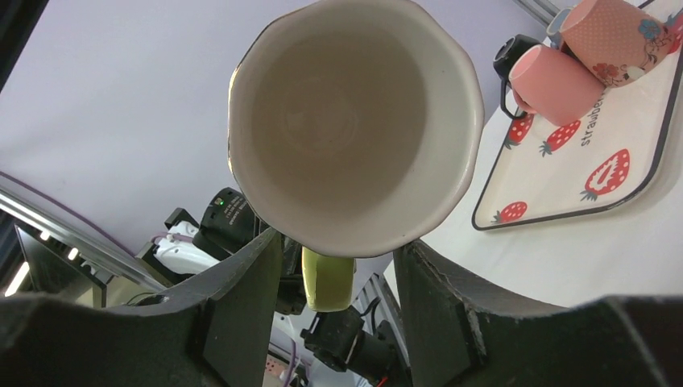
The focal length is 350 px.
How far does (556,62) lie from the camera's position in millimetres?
466

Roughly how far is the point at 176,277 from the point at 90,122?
486 millimetres

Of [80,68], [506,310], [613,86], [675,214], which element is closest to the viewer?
[506,310]

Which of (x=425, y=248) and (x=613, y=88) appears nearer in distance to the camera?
(x=425, y=248)

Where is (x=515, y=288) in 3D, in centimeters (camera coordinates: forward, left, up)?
(41.2, -20.9, -11.1)

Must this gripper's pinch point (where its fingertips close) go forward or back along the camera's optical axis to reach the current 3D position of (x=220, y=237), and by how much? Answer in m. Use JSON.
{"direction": "forward", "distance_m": 0.177}

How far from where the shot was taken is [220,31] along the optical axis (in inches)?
29.31

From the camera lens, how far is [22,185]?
772 millimetres

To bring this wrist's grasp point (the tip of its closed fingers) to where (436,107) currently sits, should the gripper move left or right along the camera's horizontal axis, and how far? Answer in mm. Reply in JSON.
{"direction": "right", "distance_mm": 33}

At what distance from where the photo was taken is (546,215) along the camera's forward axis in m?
0.431

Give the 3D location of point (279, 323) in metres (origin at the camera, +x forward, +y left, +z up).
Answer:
(0.521, 0.090, -0.193)

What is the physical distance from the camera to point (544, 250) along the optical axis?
1.327ft

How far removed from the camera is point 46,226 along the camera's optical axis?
2.528 feet

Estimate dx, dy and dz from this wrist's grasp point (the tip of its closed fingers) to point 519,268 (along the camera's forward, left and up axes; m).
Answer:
(0.273, -0.222, -0.074)

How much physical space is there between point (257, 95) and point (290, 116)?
0.029 meters

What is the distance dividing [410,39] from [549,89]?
1.551ft

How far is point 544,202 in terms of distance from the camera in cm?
44.8

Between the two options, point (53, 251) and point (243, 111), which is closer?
point (243, 111)

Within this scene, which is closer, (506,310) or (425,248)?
(506,310)

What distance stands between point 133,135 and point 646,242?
34.60 inches

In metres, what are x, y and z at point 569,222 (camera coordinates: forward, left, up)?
(0.394, -0.263, -0.032)

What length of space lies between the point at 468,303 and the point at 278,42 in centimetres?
8.2

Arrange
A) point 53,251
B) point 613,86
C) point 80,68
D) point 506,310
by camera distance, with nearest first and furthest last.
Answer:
point 506,310 → point 613,86 → point 53,251 → point 80,68

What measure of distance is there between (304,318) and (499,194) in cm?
35.6

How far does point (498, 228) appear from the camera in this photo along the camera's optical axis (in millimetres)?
507

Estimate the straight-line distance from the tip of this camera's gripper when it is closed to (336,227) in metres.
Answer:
0.029

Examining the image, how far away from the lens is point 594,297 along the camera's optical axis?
319 mm
